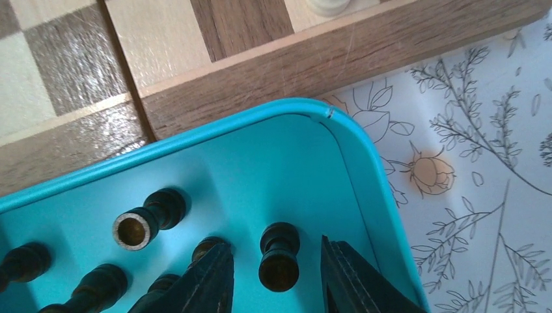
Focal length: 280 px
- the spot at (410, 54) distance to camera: 9.4 cm
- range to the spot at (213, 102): 9.6 cm
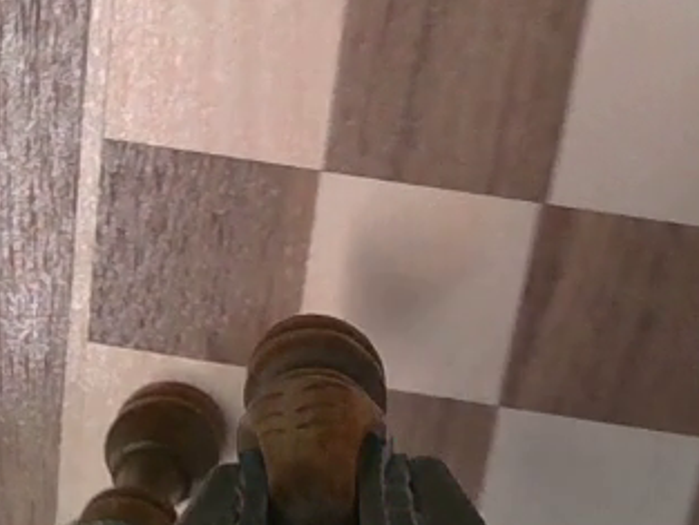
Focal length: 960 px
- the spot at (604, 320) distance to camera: 13.4 cm
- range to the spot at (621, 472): 14.3 cm
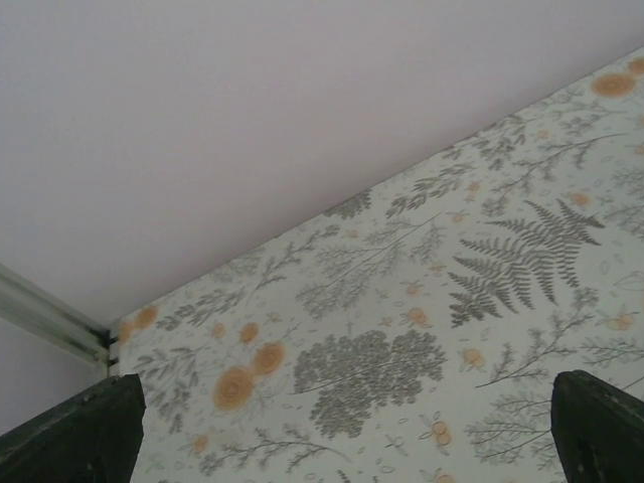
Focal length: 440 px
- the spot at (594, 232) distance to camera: 35.9 cm
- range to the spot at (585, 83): 46.6 cm
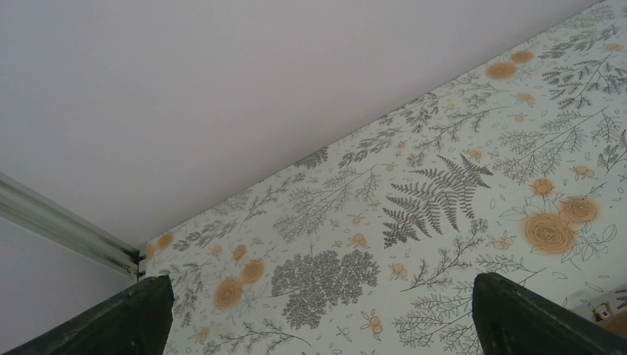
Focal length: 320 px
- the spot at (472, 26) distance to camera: 46.4 cm
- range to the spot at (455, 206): 36.9 cm
